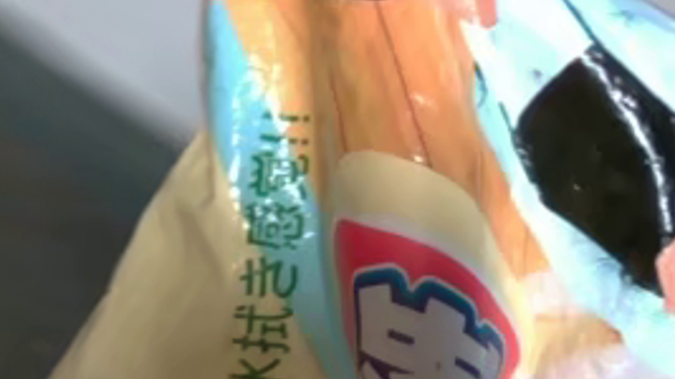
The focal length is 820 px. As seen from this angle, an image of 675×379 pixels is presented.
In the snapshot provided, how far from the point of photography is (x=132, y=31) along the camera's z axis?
65.6 cm

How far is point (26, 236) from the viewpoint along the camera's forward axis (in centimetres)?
35.8

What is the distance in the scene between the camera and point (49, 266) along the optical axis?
362mm

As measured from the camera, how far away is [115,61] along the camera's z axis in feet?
2.222

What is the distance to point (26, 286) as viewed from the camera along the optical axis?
373 millimetres

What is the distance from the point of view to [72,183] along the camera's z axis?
335 millimetres

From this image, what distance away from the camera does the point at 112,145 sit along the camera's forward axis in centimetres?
31.9
